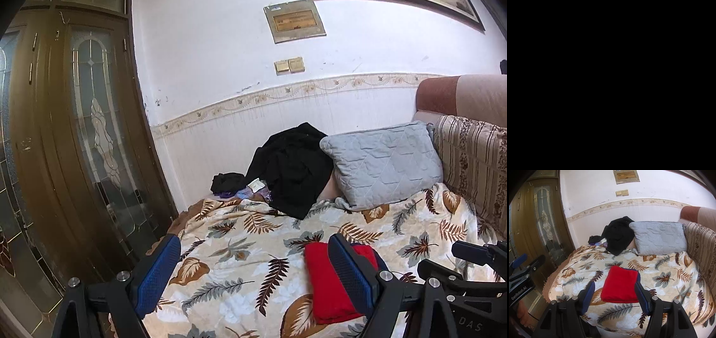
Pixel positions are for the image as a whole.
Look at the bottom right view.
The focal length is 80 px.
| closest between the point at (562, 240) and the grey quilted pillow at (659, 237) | the grey quilted pillow at (659, 237) |
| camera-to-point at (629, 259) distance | 68.7 cm |
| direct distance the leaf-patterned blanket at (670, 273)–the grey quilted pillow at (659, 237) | 35.8 cm |
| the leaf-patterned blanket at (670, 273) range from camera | 44.1 cm |
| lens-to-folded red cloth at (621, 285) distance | 39.9 cm |
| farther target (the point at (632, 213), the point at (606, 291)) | the point at (632, 213) |
